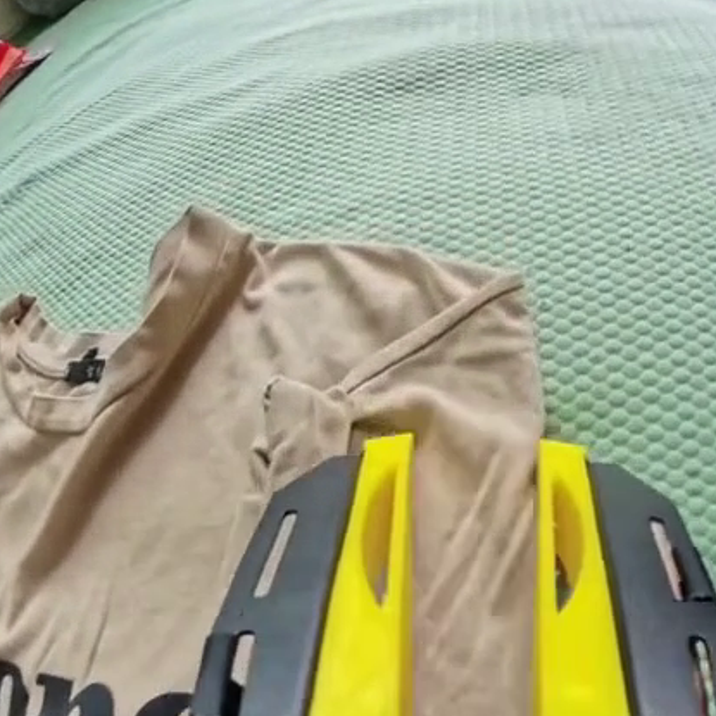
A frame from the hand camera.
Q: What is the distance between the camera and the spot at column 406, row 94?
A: It's roughly 11.3 in from the lens.
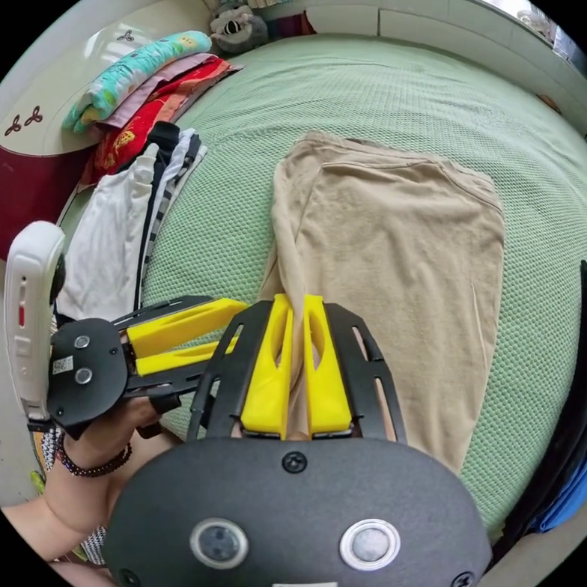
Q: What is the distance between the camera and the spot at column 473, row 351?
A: It's roughly 5.9 in from the lens.
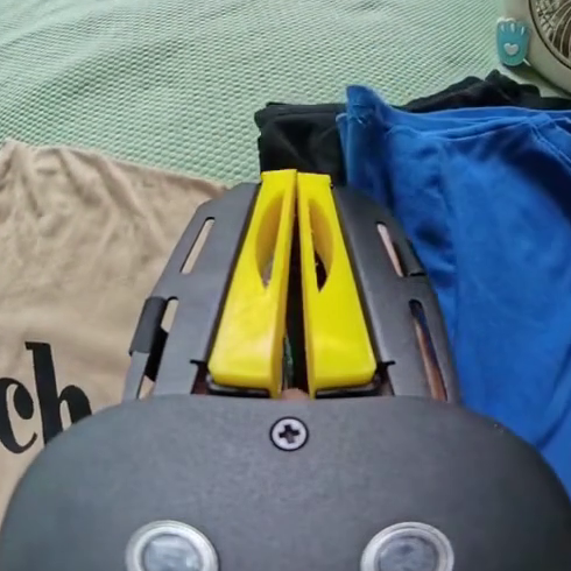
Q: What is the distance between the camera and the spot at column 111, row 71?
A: It's roughly 9.7 in from the lens.
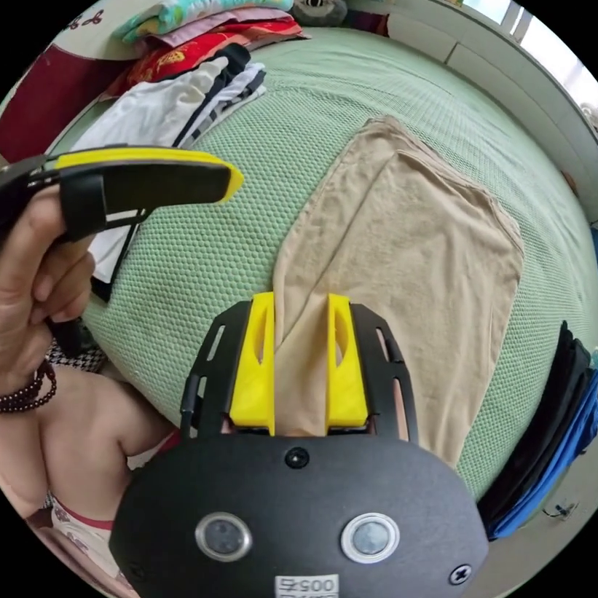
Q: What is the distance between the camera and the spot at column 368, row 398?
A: It's roughly 2.5 in from the lens.
